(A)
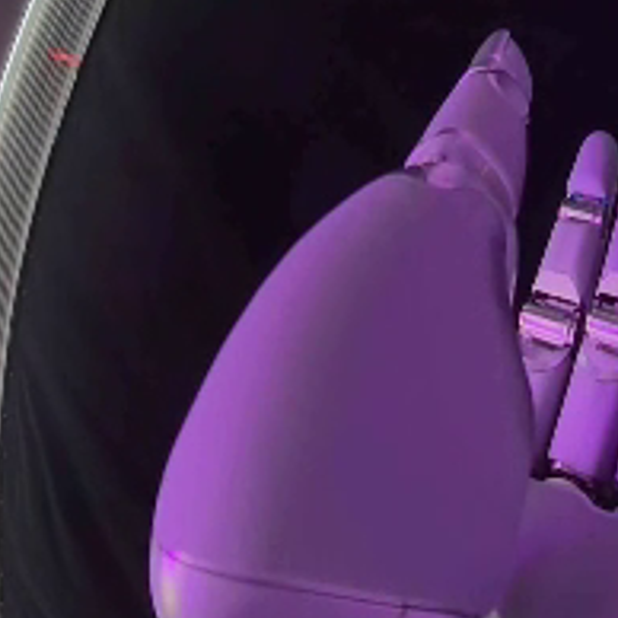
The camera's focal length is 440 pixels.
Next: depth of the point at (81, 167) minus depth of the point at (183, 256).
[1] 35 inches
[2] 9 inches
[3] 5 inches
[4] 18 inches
[2]

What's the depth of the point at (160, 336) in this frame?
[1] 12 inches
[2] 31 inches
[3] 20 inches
[2]

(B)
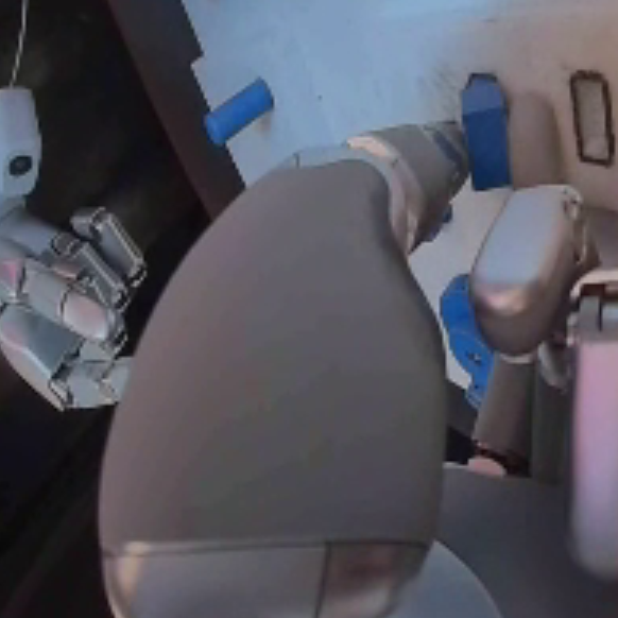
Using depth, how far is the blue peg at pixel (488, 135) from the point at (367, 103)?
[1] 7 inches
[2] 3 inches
[2]

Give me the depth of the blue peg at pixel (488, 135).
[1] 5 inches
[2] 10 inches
[1]

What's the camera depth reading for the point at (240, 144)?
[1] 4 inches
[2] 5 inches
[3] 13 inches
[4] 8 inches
[3]

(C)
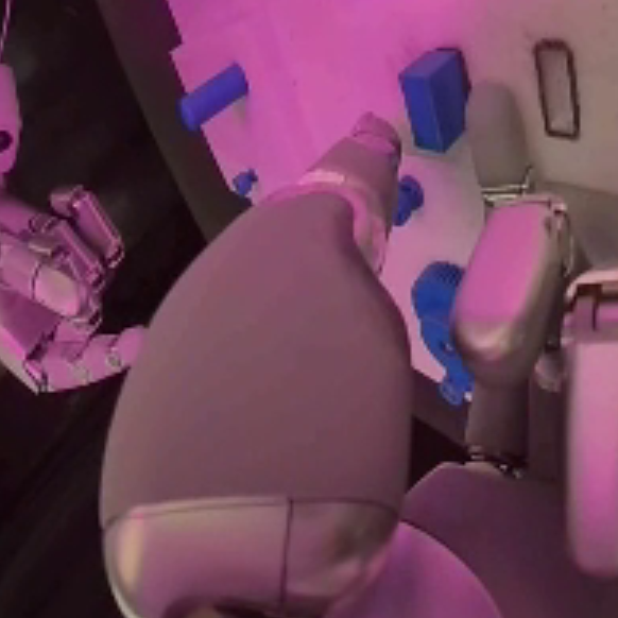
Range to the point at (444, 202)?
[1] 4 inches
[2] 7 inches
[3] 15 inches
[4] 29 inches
[2]

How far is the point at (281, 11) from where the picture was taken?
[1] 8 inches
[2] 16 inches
[1]

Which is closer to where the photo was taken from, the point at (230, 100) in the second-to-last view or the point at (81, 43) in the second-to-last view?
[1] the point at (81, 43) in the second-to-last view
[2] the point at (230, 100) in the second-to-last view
[2]

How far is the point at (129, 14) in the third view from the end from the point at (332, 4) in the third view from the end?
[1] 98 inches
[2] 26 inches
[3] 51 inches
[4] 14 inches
[2]

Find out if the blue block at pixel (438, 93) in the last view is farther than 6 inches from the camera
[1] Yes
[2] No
[2]

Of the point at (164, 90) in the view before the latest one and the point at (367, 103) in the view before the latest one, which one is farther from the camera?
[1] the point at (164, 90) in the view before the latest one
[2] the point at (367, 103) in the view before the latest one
[1]

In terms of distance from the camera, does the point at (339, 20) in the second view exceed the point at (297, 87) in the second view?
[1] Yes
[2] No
[2]

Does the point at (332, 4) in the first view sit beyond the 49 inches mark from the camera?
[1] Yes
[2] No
[2]

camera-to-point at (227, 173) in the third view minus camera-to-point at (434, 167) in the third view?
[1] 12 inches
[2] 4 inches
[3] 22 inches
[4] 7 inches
[4]

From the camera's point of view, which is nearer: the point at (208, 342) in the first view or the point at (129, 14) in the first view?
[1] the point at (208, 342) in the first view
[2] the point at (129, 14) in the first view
[1]

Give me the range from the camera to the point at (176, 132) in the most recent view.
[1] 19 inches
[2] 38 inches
[1]

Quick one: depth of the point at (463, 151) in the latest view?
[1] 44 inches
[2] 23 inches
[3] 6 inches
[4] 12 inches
[3]

